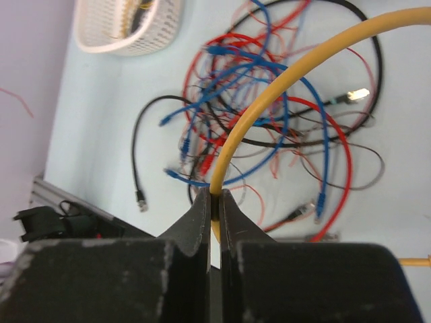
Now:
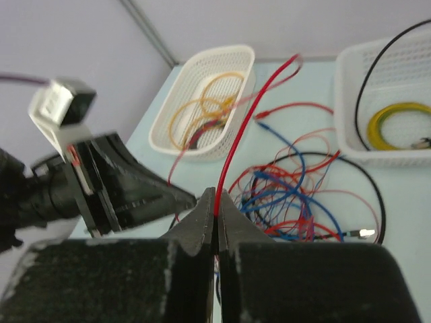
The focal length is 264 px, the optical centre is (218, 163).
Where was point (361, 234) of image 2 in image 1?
[351, 98]
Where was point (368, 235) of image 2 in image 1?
[361, 98]
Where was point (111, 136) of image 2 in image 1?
out of view
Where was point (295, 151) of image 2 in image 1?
[257, 5]
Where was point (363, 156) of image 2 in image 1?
out of view
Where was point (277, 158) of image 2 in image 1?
[236, 22]
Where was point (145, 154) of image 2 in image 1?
[88, 62]
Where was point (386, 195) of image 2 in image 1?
[385, 35]
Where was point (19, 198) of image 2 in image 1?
out of view
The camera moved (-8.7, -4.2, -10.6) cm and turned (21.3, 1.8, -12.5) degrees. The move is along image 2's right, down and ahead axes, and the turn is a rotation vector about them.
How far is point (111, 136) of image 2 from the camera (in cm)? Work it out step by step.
Same point in image 1: out of view, so can't triangulate
Depth ≈ 28.6 cm
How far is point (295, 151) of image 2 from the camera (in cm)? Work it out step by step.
Same point in image 1: (257, 5)
Lens distortion: small
Without the rotation = (257, 5) rotated by (-21.3, -1.8, 12.5) degrees = (263, 127)
Parallax in x = 263 − 295 = -32 px
Pixels from centre = 263 − 218 = 45 px
Depth = (focal length × move right − pixels from centre × move ahead) / parallax = (264 × (-8.7) − 45 × (-10.6)) / (-32) = (-2296.8 − (-477)) / (-32) = -1819.8 / (-32) = 56.9 cm
